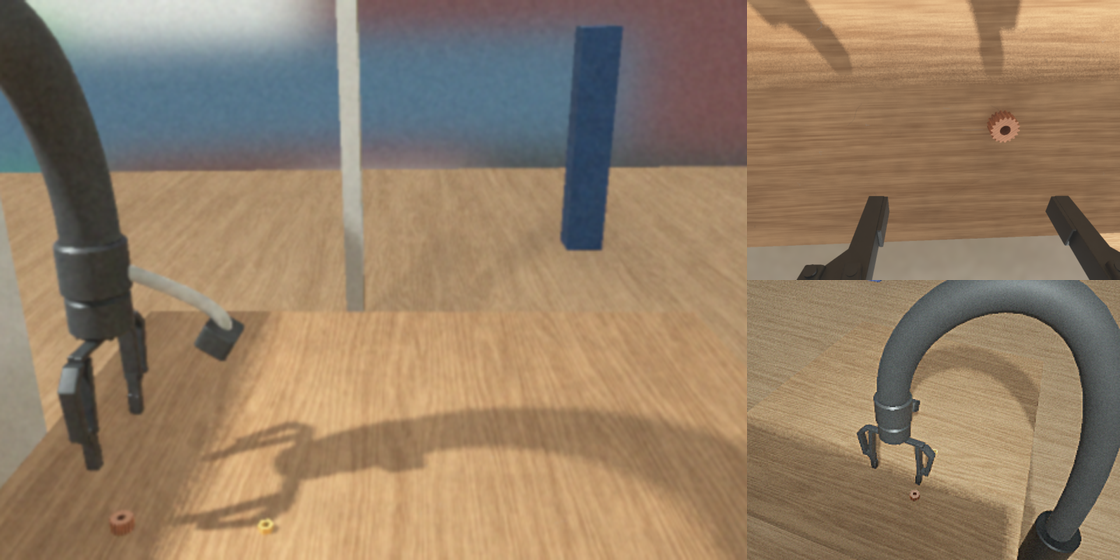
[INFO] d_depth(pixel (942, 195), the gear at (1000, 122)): 5.7 centimeters
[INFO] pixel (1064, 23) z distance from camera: 14.9 centimeters
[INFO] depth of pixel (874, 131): 18.6 centimeters
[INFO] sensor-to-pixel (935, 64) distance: 16.0 centimeters
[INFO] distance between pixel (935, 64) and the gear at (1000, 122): 6.4 centimeters
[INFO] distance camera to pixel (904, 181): 21.6 centimeters
